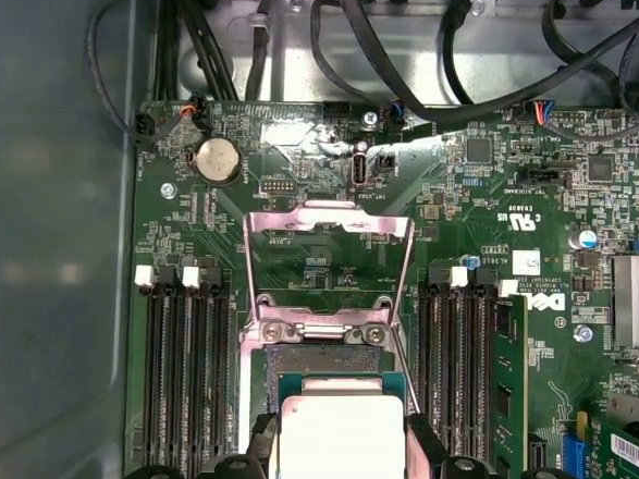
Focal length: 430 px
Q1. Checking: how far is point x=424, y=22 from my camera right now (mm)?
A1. Point x=424, y=22 sits about 225 millimetres away.

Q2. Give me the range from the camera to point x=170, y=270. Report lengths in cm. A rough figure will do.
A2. It's about 18 centimetres away.

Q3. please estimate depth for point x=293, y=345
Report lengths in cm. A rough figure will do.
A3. Around 20 centimetres.

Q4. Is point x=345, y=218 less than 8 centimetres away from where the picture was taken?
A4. No.

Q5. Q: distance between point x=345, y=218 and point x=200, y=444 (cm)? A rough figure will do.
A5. ~13 centimetres

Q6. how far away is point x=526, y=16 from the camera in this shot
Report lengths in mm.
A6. Point x=526, y=16 sits about 226 millimetres away.

